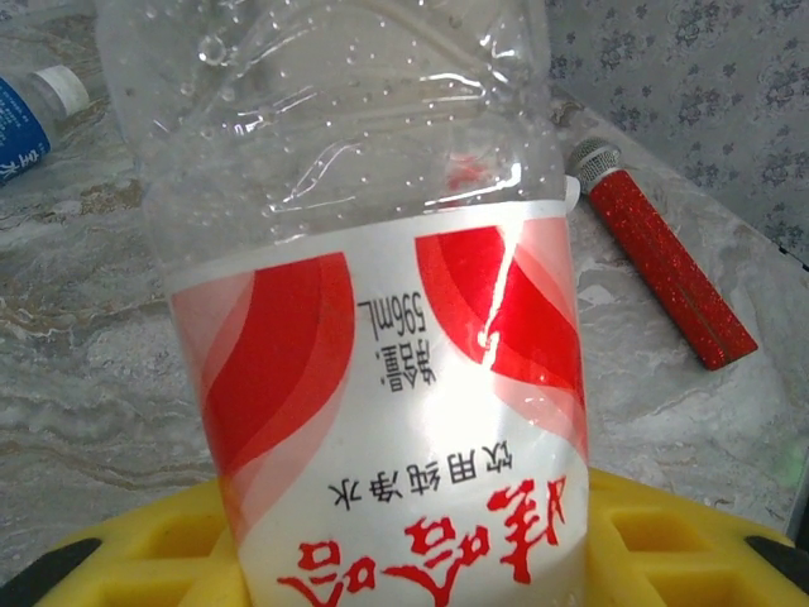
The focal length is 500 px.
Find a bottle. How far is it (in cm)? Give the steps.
Position in the image: (352, 173)
Edges: (173, 317), (573, 281)
Apparent span = sqrt((573 - 173)^2 + (317 - 281)^2) = 402 px
Actual span ≈ 5.2 cm
Depth = focal length * actual span / apparent span = 500 * 5.2 / 402 = 6.5 cm
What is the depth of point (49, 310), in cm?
29.8
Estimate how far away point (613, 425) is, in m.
0.355
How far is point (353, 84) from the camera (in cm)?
6.3
